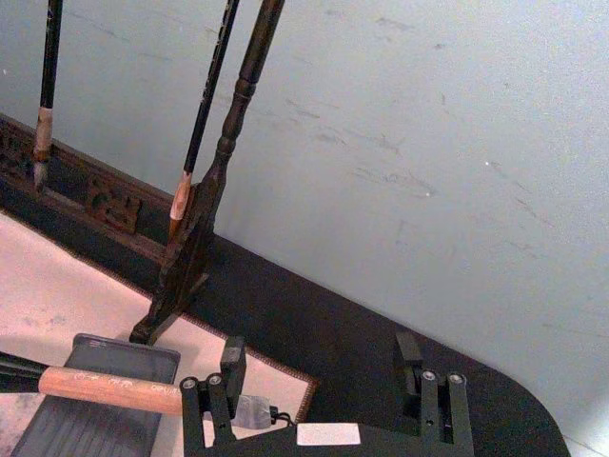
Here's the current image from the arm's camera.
1. I want to know how far the surface at (457, 207) is from the camera. Reply in plain English.
0.391 m, roughly.
2. So how far away from us is the surface at (597, 347) in this picture? Reply in plain English.
The camera is 0.403 m from the surface at (597, 347).
3. Is the surface at (584, 111) more distant from the camera than 0.6 m?
nope
